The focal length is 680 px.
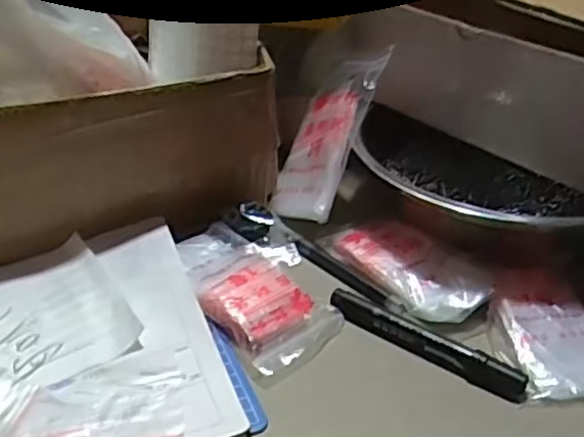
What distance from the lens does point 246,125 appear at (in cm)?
53.2

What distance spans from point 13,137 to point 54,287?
0.11 m

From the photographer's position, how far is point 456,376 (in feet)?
1.33

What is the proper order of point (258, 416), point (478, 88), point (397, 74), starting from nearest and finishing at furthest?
point (258, 416) < point (478, 88) < point (397, 74)

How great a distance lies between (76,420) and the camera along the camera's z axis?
0.38 meters

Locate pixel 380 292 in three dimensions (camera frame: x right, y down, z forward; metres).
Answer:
(0.062, 0.052, 0.477)

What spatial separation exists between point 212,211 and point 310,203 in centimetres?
9.0

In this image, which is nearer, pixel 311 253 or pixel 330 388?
pixel 330 388

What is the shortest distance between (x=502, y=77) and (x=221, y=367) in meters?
0.28

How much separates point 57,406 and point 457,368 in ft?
0.77

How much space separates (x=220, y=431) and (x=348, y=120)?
0.27m

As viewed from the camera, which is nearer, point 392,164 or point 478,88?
point 478,88

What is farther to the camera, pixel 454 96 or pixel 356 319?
pixel 454 96

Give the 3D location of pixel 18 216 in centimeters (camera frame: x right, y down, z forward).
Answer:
(-19.4, -0.1, 48.8)

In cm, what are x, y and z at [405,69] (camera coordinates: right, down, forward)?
(9.3, -12.2, 55.9)

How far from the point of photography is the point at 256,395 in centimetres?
39.7

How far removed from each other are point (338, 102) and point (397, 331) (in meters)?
0.21

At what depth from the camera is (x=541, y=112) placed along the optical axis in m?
0.47

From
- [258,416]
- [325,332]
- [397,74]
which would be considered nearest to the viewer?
[258,416]

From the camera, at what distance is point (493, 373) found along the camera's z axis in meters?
0.40

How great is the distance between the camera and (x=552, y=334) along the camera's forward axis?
43.0 centimetres

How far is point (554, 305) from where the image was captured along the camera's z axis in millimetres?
447

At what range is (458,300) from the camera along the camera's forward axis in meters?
0.45
